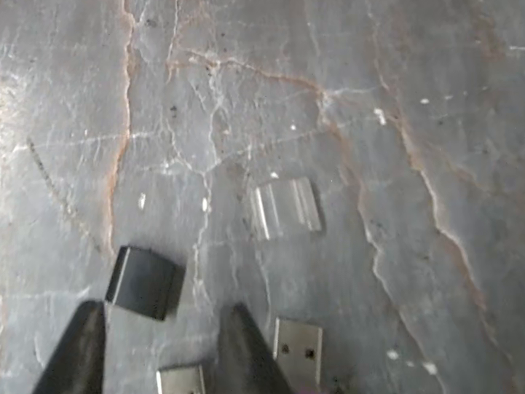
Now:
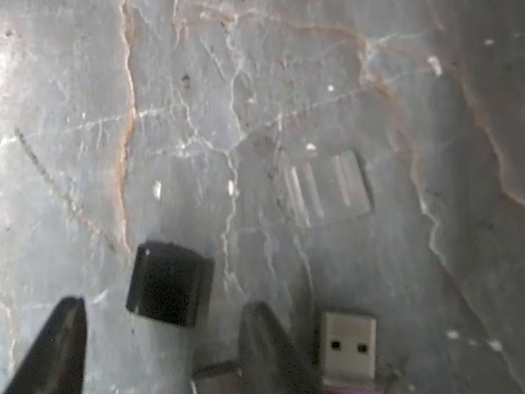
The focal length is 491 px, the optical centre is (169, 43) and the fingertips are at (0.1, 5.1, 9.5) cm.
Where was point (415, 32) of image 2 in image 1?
[364, 88]
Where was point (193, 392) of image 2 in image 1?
[158, 388]
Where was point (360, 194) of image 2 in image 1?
[313, 217]
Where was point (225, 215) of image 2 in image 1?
[198, 228]
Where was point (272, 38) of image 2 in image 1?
[247, 83]
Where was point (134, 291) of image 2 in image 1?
[112, 289]
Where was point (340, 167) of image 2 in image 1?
[297, 191]
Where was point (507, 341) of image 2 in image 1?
[441, 365]
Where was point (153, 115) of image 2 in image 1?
[144, 137]
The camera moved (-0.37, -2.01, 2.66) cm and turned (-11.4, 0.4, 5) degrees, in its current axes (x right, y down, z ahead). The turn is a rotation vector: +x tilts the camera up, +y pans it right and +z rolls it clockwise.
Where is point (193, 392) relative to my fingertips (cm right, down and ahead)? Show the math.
Match in image 1: (158, 388)
Lens distortion: small
Corrected for the turn = (158, 388) rotated by (11.4, -0.4, -5) degrees = (179, 258)
Disparity in y = 258 - 392 = -134 px
Pixels from centre = 258 - 43 = 215 px
Depth = (focal length · move down - pixels from centre · move ahead) / disparity = (491 · (-2.01) - 215 · 2.66) / (-134) = (-986.91 - 571.9) / (-134) = -1558.81 / (-134) = 11.6 cm
Right of the camera ≈ 0.6 cm
Down from the camera ≈ 7.7 cm
Offset = (right, down, depth) - fingertips = (0.6, 7.7, 11.6) - (0.1, 5.1, 9.5) = (0.5, 2.6, 2.1) cm
Between the fingers? no
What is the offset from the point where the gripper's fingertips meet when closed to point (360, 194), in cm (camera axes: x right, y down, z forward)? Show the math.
Match in image 1: (313, 217)
Lens distortion: small
Corrected for the turn = (313, 217) rotated by (11.4, -0.4, -5) degrees = (313, 101)
Disparity in y = 101 - 194 = -93 px
Pixels from centre = 101 - 43 = 58 px
Depth = (focal length · move down - pixels from centre · move ahead) / disparity = (491 · (-2.01) - 58 · 2.66) / (-93) = (-986.91 - 154.28) / (-93) = -1141.19 / (-93) = 12.3 cm
Right of the camera ≈ 4.8 cm
Down from the camera ≈ 3.5 cm
Offset = (right, down, depth) - fingertips = (4.8, 3.5, 12.3) - (0.1, 5.1, 9.5) = (4.7, -1.6, 2.8) cm
Between the fingers? no
